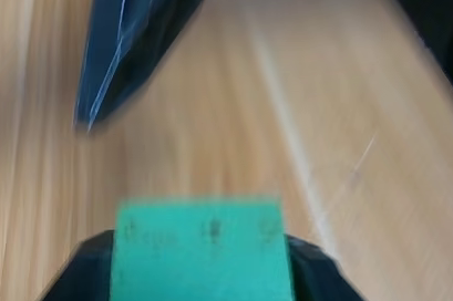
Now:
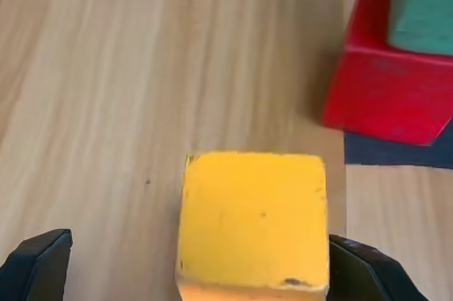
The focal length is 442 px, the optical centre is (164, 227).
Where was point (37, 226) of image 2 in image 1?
out of view
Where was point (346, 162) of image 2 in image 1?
out of view
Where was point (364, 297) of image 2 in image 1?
on the gripper
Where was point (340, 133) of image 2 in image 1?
out of view
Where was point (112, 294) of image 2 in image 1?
out of view
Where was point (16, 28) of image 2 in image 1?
out of view
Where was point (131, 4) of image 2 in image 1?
out of view
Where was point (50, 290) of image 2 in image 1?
on the gripper
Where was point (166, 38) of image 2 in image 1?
out of view
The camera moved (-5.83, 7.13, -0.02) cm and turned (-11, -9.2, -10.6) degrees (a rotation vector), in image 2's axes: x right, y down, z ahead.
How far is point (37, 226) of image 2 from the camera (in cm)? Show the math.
In image 1: out of view, so can't triangulate
Depth: about 17.3 cm
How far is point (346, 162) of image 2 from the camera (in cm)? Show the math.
In image 1: out of view, so can't triangulate
Depth: about 16.7 cm
